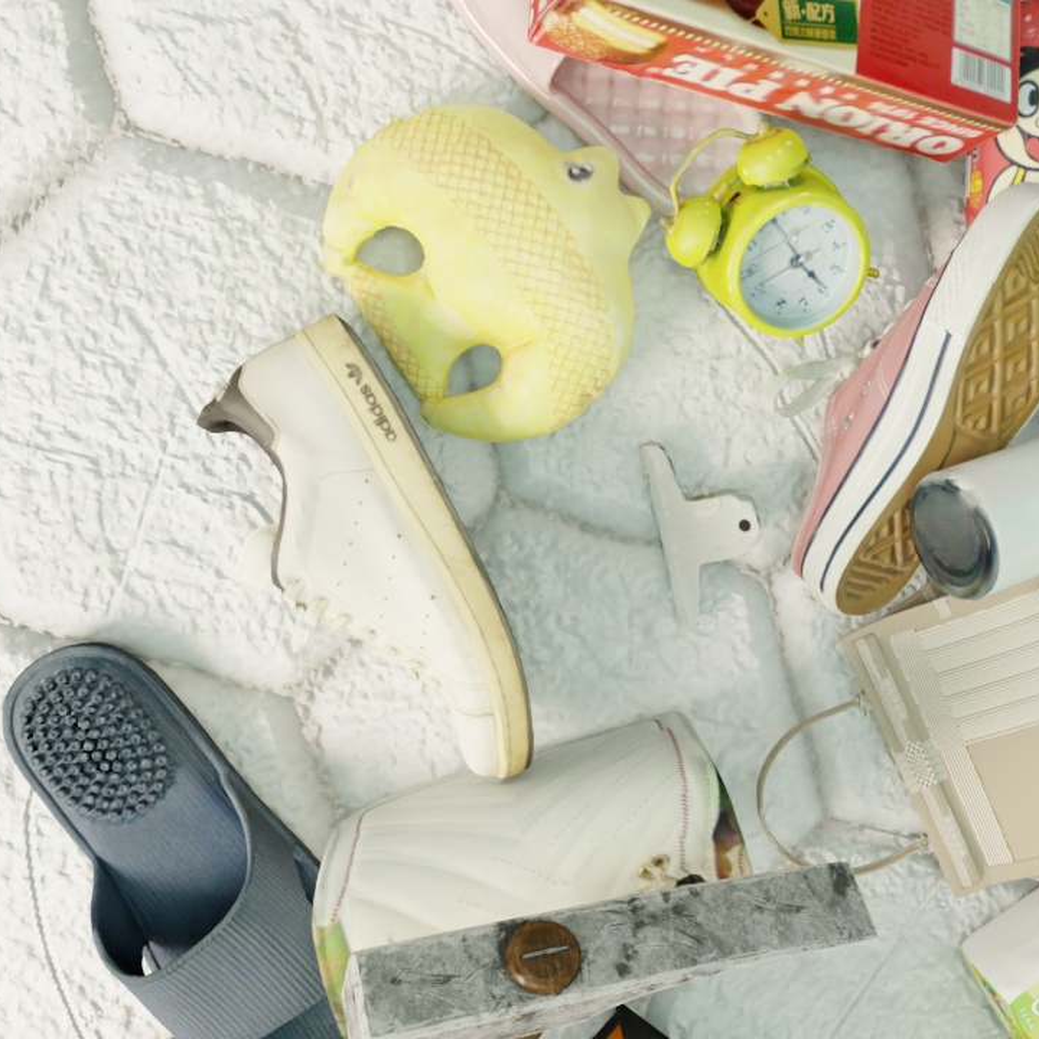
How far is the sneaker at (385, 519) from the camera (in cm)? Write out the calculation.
Opposite edges: (273, 346), (502, 779)
True size parallel to the image plane ≈ 23.6 cm
Size in pixels = √((502 - 273)² + (779 - 346)²) = 490 px
Focal length ≈ 1320 px
Depth = focal length × true size / size in pixels = 1320 × 23.6 / 490 = 63.6 cm
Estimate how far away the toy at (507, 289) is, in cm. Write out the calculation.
Opposite edges: (482, 104), (482, 441)
True size parallel to the image plane ≈ 16.5 cm
Size in pixels = 441 - 104 = 337 px
Depth = focal length × true size / size in pixels = 1320 × 16.5 / 337 = 64.6 cm
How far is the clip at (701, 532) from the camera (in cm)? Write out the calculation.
Opposite edges: (652, 442), (694, 621)
True size parallel to the image plane ≈ 9.7 cm
Size in pixels = √((694 - 652)² + (621 - 442)²) = 184 px
Depth = focal length × true size / size in pixels = 1320 × 9.7 / 184 = 69.6 cm
